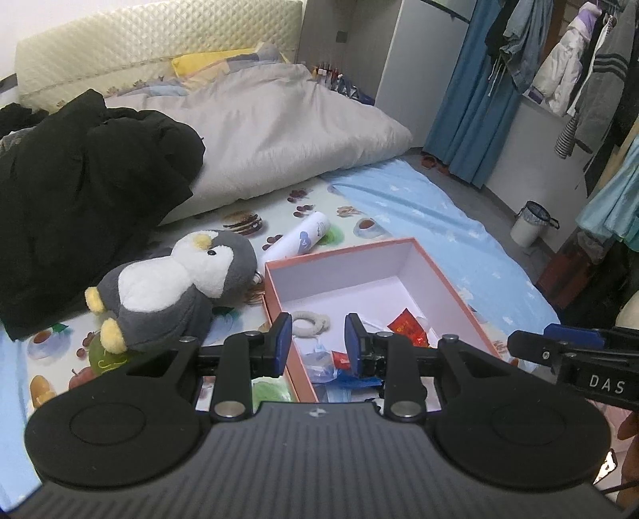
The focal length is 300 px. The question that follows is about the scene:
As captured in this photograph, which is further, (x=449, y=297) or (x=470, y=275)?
(x=470, y=275)

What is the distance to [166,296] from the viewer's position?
417mm

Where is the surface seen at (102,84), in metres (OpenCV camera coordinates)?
(-1.205, -0.930, 1.144)

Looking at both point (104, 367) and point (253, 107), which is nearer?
point (104, 367)

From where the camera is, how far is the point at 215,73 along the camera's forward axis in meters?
1.100

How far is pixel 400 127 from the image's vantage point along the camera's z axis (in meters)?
1.047

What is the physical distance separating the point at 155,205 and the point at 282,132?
47.0cm

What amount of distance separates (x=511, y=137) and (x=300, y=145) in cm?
193.8

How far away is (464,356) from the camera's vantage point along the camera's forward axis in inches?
3.31

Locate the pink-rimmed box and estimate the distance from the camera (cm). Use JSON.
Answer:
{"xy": [435, 276], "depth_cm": 52.7}

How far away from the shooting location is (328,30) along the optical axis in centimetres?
163.7

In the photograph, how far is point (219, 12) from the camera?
4.022 ft

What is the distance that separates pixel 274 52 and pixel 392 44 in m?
0.755

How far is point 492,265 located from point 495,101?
5.409 ft

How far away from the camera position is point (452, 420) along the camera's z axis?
0.172 feet

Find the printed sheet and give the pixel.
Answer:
[60, 347]

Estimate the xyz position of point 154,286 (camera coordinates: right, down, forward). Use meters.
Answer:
(-0.257, 0.054, 0.416)

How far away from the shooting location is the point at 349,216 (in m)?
0.769

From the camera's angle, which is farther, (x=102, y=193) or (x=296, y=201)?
(x=296, y=201)
